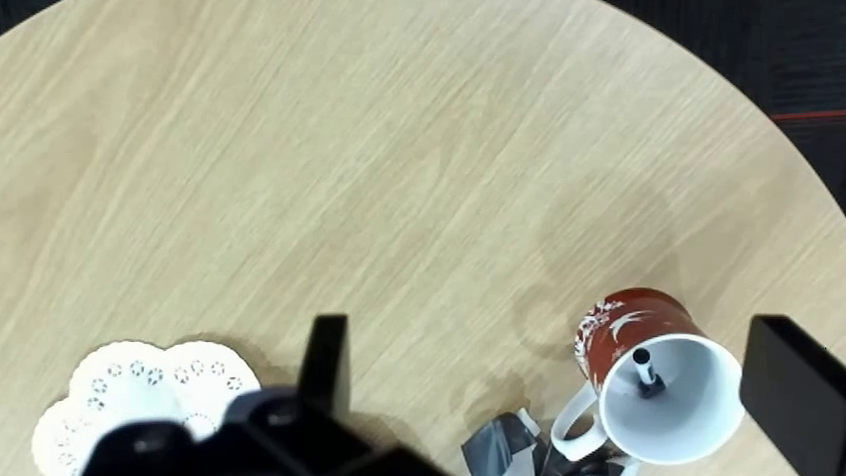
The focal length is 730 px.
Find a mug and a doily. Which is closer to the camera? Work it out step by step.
Mug: at (673, 425), depth ≈ 50.5 cm
Doily: at (136, 383), depth ≈ 56.8 cm
Comparison: 50.5 < 56.8
Closer: mug
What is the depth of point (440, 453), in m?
0.578
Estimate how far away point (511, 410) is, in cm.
56.6
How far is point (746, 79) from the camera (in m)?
1.197
